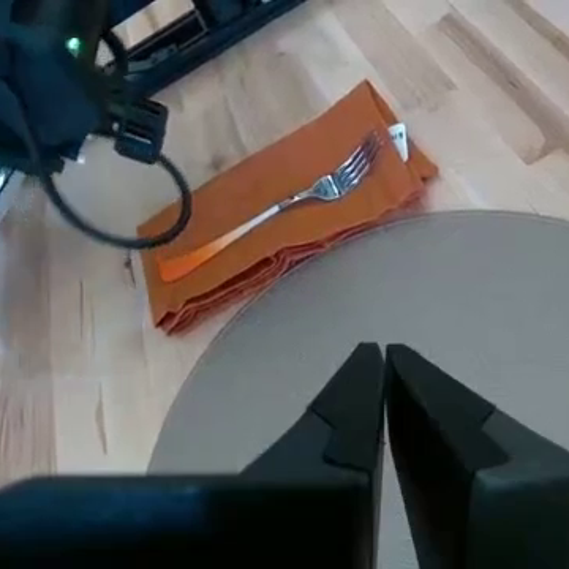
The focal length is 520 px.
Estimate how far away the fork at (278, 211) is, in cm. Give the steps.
True span ≈ 19.0 cm
Edges: (164, 280), (376, 154)
Span in pixels = sqrt((376 - 164)^2 + (280 - 154)^2) = 247 px
Depth = focal length * true span / span in pixels = 520 * 19.0 / 247 = 40.0 cm
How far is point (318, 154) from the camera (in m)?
0.40
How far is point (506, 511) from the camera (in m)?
0.05
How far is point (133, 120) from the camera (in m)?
0.38
